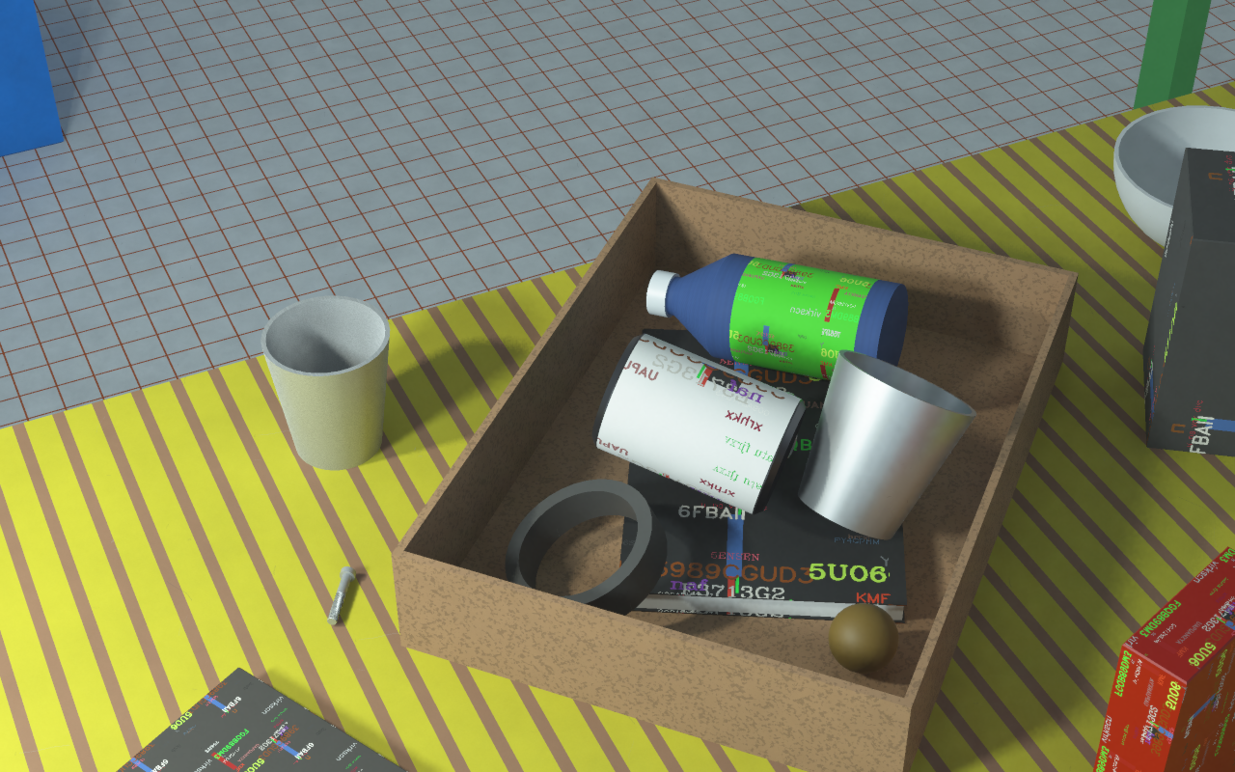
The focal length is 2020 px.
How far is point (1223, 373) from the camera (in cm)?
125.6
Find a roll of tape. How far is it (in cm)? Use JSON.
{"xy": [582, 510], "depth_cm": 121.6}
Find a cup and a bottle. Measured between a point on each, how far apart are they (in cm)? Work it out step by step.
Cup: at (878, 444), depth ≈ 115.6 cm
Bottle: at (783, 313), depth ≈ 128.3 cm
Gap across the image ≈ 9.1 cm
Depth gap = 128.3 - 115.6 = 12.7 cm
Total distance = √(gap across the image² + depth gap²) = √(9.1² + 12.7²) = 15.6 cm
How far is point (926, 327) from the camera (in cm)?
139.2
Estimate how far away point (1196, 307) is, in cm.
122.7
